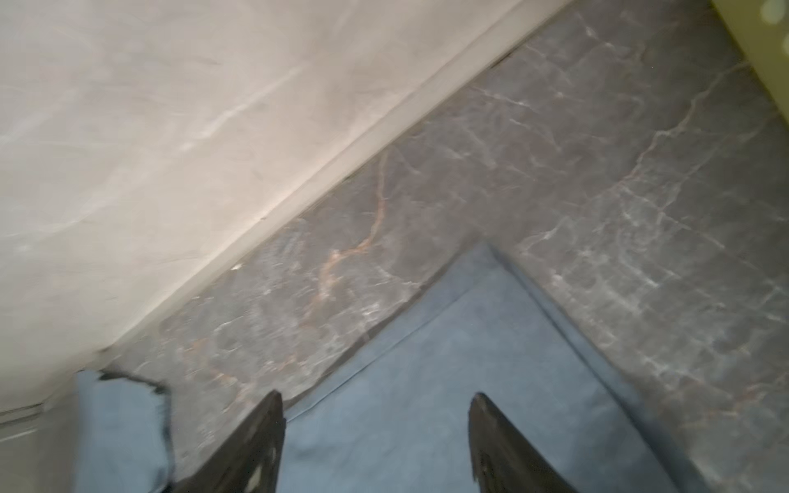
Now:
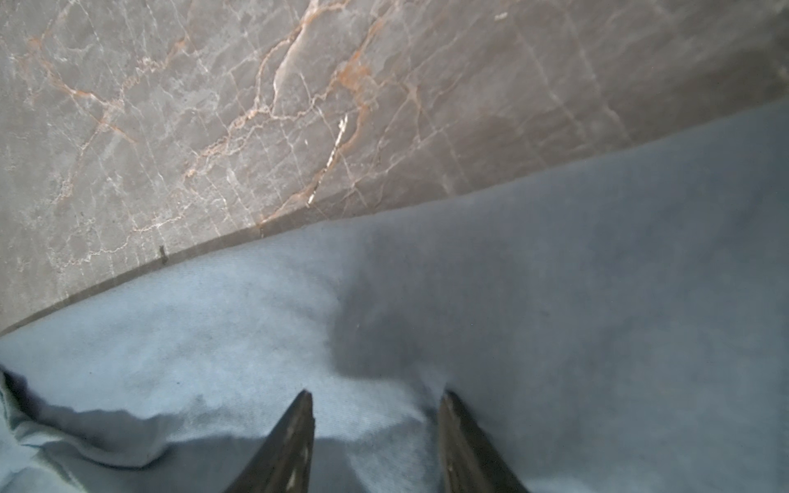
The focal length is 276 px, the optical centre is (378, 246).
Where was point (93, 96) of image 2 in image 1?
[233, 379]
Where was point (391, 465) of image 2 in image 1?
out of view
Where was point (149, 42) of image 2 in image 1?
[271, 353]
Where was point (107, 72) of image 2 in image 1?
[244, 366]
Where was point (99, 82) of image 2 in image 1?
[238, 371]
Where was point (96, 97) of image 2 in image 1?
[235, 380]
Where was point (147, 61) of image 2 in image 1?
[270, 363]
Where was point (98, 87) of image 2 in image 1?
[237, 374]
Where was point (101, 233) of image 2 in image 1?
hidden
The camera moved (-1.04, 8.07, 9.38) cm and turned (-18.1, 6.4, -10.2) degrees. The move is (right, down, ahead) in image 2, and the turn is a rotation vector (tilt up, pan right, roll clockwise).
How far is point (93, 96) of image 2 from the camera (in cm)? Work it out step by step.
Same point in image 1: (233, 379)
Lens distortion: small, but non-square pixels can throw off triangulation
Depth ~ 14.8 cm
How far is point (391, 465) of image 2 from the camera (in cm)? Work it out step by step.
Same point in image 1: out of view, so can't triangulate
Depth ~ 10.4 cm
